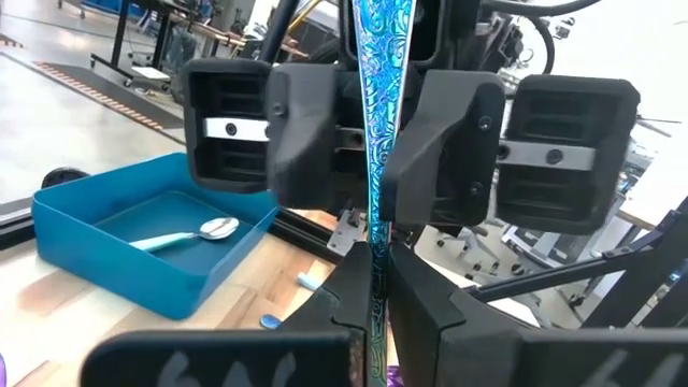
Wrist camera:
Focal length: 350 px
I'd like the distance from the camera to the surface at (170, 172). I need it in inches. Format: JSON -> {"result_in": 21.2}
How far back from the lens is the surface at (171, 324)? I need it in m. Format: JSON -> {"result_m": 0.341}
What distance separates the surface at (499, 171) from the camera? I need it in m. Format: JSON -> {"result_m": 0.154}
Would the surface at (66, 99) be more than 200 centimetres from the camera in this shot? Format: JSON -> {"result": true}
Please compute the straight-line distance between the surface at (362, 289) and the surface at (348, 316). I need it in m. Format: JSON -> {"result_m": 0.012}
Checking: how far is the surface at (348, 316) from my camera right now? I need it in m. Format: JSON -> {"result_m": 0.062}
